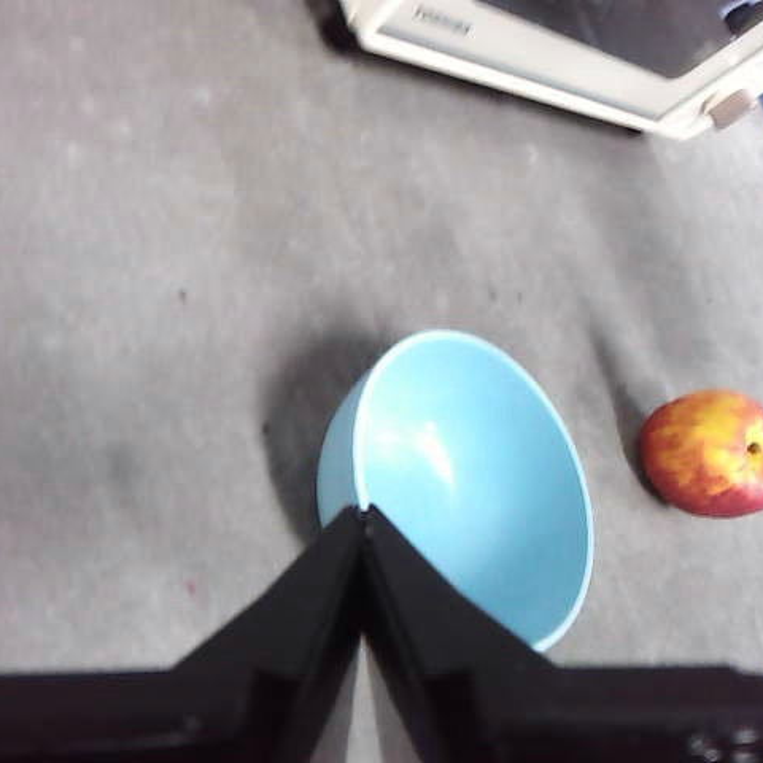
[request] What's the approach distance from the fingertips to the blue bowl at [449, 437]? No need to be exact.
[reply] 19 centimeters.
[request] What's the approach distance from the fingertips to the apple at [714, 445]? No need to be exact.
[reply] 26 centimeters.
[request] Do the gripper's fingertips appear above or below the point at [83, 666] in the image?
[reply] Above.
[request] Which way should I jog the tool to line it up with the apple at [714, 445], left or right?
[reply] Right.
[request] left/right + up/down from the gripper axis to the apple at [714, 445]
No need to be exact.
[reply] Right 19 centimeters, then down 10 centimeters.
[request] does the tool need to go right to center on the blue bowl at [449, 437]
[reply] Yes.
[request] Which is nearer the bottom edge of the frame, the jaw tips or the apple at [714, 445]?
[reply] The jaw tips.
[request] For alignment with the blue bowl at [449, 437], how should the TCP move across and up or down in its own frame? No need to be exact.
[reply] Right 4 centimeters, then down 7 centimeters.
